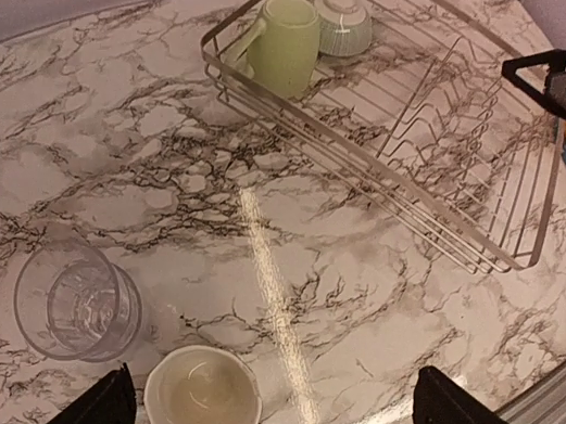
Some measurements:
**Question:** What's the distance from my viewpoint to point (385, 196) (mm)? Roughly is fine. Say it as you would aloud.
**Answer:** Four hundred twenty-two millimetres

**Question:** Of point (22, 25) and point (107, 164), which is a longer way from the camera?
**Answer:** Point (22, 25)

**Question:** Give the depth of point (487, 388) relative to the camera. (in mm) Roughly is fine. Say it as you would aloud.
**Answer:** Three hundred fifty-six millimetres

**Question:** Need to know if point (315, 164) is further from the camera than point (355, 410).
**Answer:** Yes

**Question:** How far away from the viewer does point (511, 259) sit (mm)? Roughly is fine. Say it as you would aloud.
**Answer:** Three hundred two millimetres

